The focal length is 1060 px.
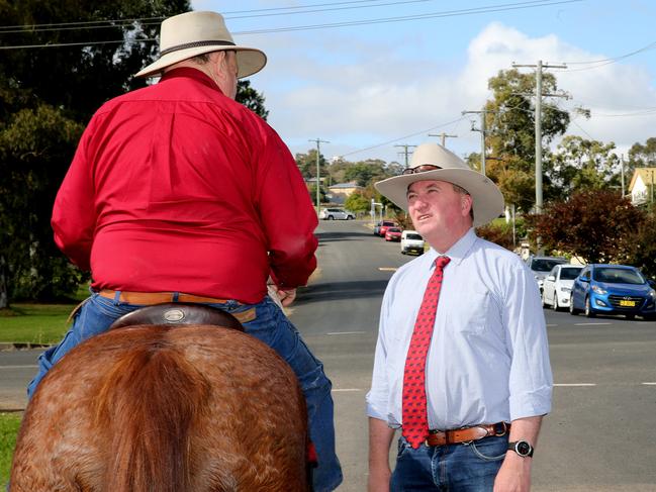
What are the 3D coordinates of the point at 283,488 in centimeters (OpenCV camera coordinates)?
(-13, 71, 311)

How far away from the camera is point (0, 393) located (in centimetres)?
1486

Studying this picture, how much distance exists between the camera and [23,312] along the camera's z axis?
3641 centimetres

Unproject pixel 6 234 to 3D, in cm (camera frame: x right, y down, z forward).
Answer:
(-1093, -38, 3603)

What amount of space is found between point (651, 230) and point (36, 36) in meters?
24.8

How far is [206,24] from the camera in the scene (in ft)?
13.4

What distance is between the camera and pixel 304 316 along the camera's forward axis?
106 feet

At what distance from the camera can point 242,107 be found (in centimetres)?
385

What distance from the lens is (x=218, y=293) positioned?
11.7ft

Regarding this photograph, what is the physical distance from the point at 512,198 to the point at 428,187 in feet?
229

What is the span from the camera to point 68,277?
40.0 meters

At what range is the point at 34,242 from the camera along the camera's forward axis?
3725 centimetres

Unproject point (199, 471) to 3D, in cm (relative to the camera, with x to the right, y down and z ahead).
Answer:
(-35, 61, 285)

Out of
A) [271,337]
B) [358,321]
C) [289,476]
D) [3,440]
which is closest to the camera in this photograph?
[289,476]

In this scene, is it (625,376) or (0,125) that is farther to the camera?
(0,125)

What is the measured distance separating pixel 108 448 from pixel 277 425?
20.1 inches

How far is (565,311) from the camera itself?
116 feet

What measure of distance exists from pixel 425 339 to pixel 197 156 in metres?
1.37

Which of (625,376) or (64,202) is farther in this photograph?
(625,376)

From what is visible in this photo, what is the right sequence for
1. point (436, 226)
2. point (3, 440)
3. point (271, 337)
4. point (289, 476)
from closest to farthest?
point (289, 476) → point (271, 337) → point (436, 226) → point (3, 440)

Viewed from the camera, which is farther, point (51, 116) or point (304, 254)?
point (51, 116)

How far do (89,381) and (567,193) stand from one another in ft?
255

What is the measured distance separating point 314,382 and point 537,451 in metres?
6.49
